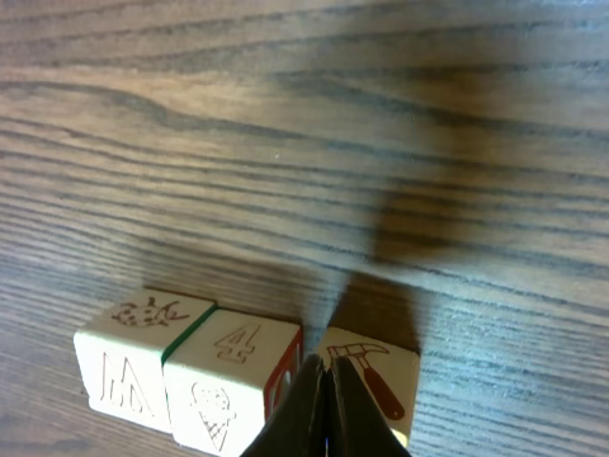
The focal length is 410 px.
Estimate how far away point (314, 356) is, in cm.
9.0
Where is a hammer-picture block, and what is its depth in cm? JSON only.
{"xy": [386, 363], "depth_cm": 11.3}
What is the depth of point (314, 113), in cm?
10.6
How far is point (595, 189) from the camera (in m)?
0.093
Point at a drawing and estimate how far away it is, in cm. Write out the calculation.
Location: (135, 316)
Edge pixels: (113, 314), (174, 310)
Apparent size = √((174 − 113)² + (314 − 310)²) = 61 px
True size ≈ 1.8 cm
Distance from the camera = focal length × true size / apparent size = 410 × 1.8 / 61 = 12.1 cm
